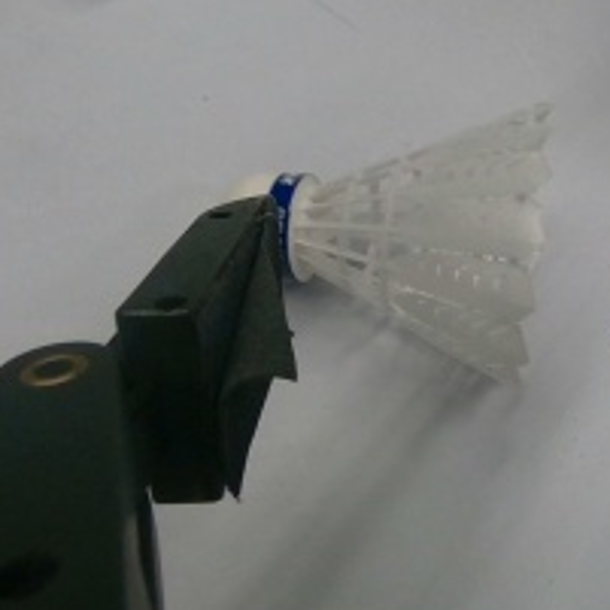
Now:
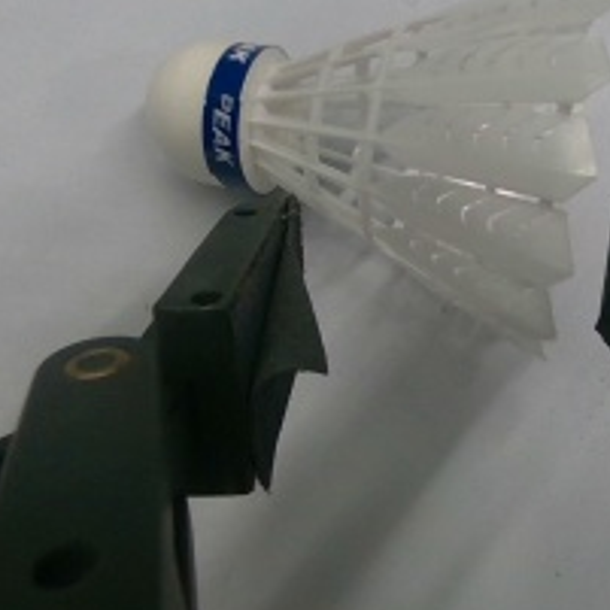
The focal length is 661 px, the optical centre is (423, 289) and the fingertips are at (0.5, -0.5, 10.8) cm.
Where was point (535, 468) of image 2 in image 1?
[523, 492]
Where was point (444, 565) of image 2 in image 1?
[450, 573]
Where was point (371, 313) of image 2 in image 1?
[385, 373]
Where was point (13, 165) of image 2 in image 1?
[106, 269]
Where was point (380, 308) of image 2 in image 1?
[393, 369]
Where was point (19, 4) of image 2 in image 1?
[115, 155]
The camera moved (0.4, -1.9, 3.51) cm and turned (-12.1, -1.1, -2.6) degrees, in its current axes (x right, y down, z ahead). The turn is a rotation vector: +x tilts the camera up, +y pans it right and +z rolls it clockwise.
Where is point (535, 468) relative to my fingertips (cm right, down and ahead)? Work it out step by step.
Match in image 1: (523, 492)
Lens distortion: small
Without the rotation = (523, 492) rotated by (12.1, 1.1, 2.6) degrees = (526, 351)
Disparity in y = 351 - 468 = -117 px
Pixels from centre = 351 - 289 = 62 px
Depth = (focal length × move down - pixels from centre × move ahead) / disparity = (661 × (-1.9) - 62 × 3.51) / (-117) = (-1255.9 - 217.62) / (-117) = -1473.52 / (-117) = 12.6 cm
Right of the camera = (x - centre x) × depth / focal length = (535 - 423) × 12.6 / 661 = 2.1 cm
Down from the camera = (y - centre y) × depth / focal length = (468 - 289) × 12.6 / 661 = 3.4 cm
Offset = (right, down, depth) - fingertips = (2.1, 3.4, 12.6) - (0.5, -0.5, 10.8) = (1.6, 3.9, 1.8) cm
Between the fingers? no
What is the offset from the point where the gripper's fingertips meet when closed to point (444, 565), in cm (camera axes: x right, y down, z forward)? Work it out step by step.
Match in image 1: (450, 573)
Lens distortion: small
Without the rotation = (450, 573) rotated by (12.1, 1.1, 2.6) degrees = (452, 421)
Disparity in y = 421 - 565 = -144 px
Pixels from centre = 421 - 289 = 132 px
Depth = (focal length × move down - pixels from centre × move ahead) / disparity = (661 × (-1.9) - 132 × 3.51) / (-144) = (-1255.9 - 463.32) / (-144) = -1719.22 / (-144) = 11.9 cm
Right of the camera = (x - centre x) × depth / focal length = (444 - 423) × 11.9 / 661 = 0.4 cm
Down from the camera = (y - centre y) × depth / focal length = (565 - 289) × 11.9 / 661 = 5.0 cm
Offset = (right, down, depth) - fingertips = (0.4, 5.0, 11.9) - (0.5, -0.5, 10.8) = (-0.1, 5.5, 1.1) cm
Between the fingers? no
